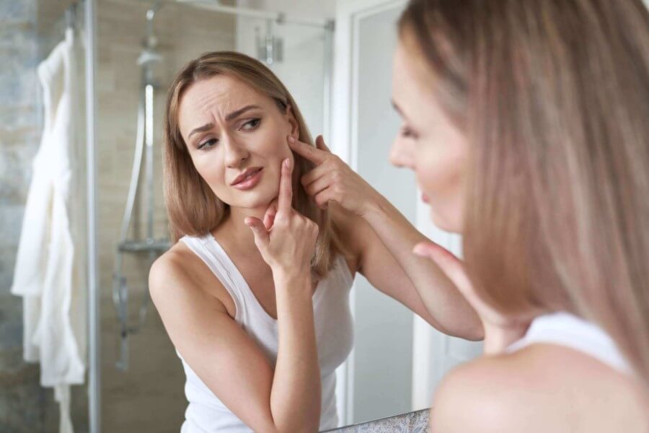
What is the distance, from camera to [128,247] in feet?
2.69

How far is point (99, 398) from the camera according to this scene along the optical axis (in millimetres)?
806

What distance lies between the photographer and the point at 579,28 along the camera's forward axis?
0.39 metres

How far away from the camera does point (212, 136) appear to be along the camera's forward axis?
738 millimetres

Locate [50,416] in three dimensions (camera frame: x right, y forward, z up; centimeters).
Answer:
(-38, 82, -28)

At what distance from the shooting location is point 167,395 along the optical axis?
0.80 metres

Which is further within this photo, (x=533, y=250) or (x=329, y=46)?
(x=329, y=46)

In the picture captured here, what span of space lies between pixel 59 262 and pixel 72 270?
0.03 m

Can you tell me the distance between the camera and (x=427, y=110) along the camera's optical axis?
1.40 ft

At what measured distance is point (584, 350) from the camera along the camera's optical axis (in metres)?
0.38

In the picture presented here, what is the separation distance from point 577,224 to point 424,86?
5.6 inches

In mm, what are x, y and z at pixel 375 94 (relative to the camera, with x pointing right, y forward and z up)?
(78, 899, 187)

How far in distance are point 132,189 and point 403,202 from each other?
401 mm

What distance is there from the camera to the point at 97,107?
2.72 ft

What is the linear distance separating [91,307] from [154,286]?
0.40 feet

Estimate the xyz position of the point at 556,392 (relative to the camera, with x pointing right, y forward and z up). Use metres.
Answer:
(0.14, 0.35, -0.11)

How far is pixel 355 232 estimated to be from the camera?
899 mm

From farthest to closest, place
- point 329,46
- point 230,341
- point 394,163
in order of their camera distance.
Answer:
point 329,46 → point 230,341 → point 394,163

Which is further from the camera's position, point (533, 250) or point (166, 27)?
point (166, 27)

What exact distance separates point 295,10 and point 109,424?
66 cm

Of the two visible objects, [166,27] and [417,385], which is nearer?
[166,27]

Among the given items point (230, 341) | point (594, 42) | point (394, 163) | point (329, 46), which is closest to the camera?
point (594, 42)

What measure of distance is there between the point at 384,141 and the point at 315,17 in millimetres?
221
